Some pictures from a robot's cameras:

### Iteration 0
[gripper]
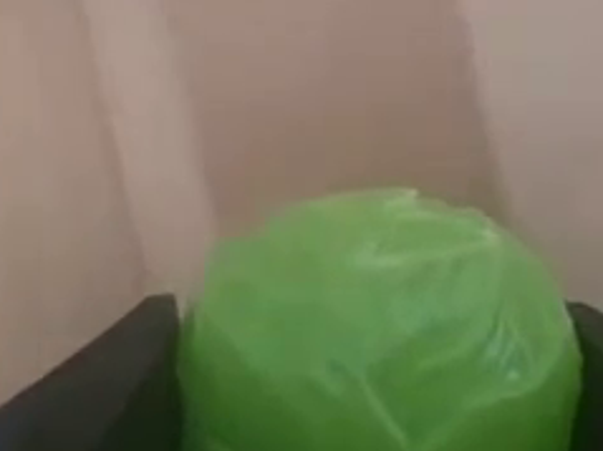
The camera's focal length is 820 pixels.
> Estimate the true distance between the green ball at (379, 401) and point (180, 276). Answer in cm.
Best guess: 5.9 centimetres.
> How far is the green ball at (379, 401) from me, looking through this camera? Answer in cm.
It's roughly 8.3 centimetres from the lens.

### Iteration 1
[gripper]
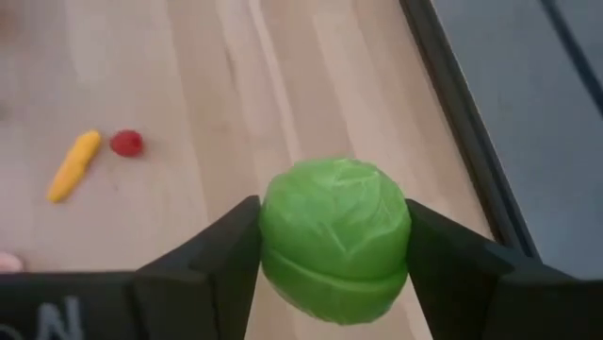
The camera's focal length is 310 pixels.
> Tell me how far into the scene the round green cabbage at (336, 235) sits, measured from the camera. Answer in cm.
It's about 8.3 centimetres away.

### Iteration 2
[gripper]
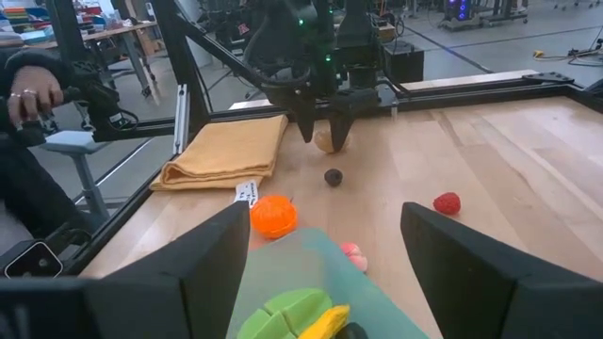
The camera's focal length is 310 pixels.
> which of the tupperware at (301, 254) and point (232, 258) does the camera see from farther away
The tupperware at (301, 254) lies farther out.
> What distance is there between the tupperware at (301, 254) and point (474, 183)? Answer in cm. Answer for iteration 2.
That's roughly 23.5 centimetres.
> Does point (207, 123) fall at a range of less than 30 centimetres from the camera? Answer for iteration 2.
No
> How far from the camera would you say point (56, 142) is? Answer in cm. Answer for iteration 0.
Around 13.4 centimetres.
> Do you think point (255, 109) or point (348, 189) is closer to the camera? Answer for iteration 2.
Pretty sure it's point (348, 189).
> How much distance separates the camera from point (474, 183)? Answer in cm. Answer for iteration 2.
About 37.4 centimetres from the camera.
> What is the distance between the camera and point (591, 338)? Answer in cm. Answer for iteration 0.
About 9.5 centimetres.
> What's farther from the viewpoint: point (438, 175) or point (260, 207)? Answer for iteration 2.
Point (438, 175) is further away.
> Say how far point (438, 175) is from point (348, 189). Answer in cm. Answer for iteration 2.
12.1 centimetres
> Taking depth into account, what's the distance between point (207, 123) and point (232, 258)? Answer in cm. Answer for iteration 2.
roughly 60.8 centimetres
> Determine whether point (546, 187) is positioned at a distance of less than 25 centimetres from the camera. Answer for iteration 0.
Yes
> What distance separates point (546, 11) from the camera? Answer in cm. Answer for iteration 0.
Somewhere near 13.2 centimetres.
